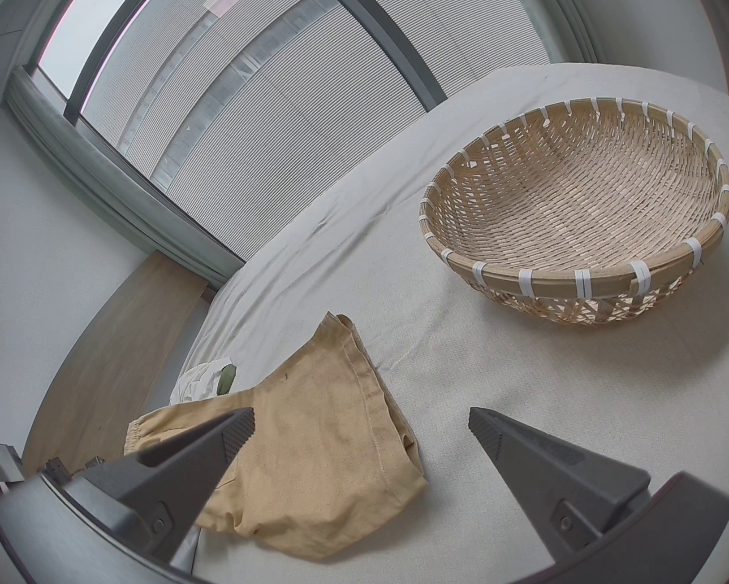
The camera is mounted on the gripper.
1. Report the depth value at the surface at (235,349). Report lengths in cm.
54.8cm, roughly.
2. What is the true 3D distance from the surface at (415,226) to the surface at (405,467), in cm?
Looks like 31.6cm.
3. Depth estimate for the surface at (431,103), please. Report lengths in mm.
883mm, roughly.
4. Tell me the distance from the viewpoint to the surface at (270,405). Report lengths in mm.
The depth is 294mm.
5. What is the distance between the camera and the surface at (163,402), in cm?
About 75.1cm from the camera.
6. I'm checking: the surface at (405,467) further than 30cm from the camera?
no
